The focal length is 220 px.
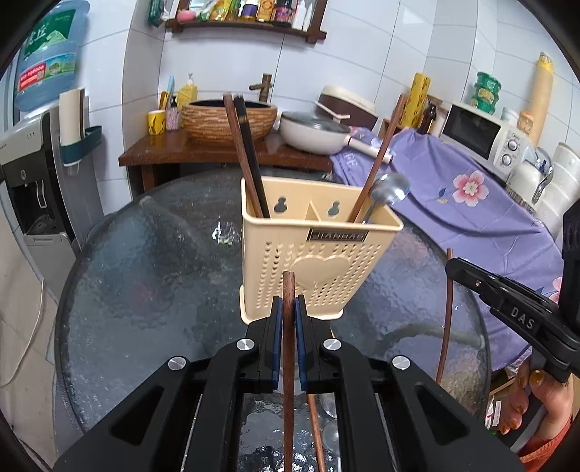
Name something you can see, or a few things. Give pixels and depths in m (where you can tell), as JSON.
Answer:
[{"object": "white pan", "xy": [312, 134], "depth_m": 0.706}, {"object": "brown wooden chopstick", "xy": [288, 349], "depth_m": 0.119}, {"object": "beige perforated utensil holder", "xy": [319, 254], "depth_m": 0.190}, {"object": "purple floral cloth", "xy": [471, 189], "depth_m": 0.624}, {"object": "wooden counter", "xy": [218, 153], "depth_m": 0.661}, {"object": "water dispenser", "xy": [29, 174]}]

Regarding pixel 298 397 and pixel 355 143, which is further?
pixel 355 143

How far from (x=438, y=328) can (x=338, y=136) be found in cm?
68.6

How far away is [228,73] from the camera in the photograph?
81.3 cm

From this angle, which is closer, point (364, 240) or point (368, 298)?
point (364, 240)

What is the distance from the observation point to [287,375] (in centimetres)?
11.6

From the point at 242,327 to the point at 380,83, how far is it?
1.375 meters

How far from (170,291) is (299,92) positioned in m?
1.107

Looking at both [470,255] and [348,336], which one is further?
[470,255]

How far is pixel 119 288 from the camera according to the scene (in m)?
0.238

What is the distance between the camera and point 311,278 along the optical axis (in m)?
0.211

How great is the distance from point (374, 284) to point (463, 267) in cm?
20.2

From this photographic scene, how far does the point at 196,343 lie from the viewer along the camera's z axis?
0.218m

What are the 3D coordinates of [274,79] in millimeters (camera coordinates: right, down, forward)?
(-76, -813, 882)

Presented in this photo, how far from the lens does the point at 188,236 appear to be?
1.135 ft

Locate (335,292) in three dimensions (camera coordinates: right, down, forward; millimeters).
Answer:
(50, 53, 241)

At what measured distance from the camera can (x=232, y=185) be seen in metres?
0.500

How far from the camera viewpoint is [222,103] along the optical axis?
33.15 inches
